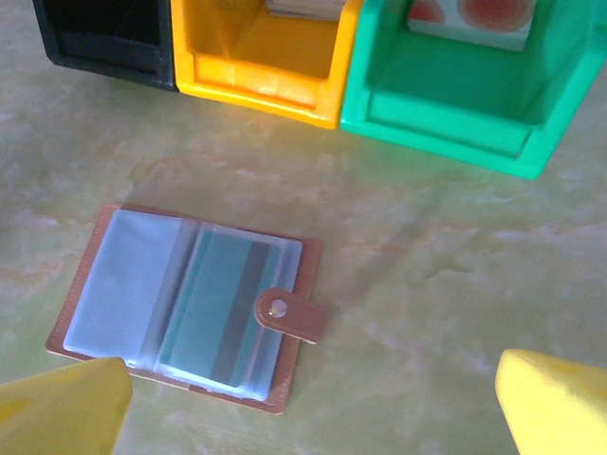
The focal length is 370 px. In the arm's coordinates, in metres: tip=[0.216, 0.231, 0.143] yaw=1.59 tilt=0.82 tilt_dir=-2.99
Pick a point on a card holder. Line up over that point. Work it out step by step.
Card holder: at (185, 308)
Spot straight below the gripper: (345, 373)
Gap right in the picture ~ -0.095 m
Gap up in the picture ~ 0.040 m
Picture right, in the arm's axes = (cos(yaw), sin(yaw)) = (cos(1.59), sin(1.59)) = (-0.019, 1.000)
Picture up, in the arm's axes = (-sin(yaw), cos(yaw)) = (-1.000, -0.019)
Move = gap right * picture right + gap up * picture up = -0.095 * (-0.019, 1.000) + 0.040 * (-1.000, -0.019) = (-0.038, -0.096) m
Target = tip + move = (0.216, 0.231) + (-0.038, -0.096) = (0.178, 0.135) m
Length of the move = sqrt((-0.038)**2 + (-0.096)**2) = 0.103 m
Already lined up (within 0.02 m)? 0.103 >= 0.02, so no
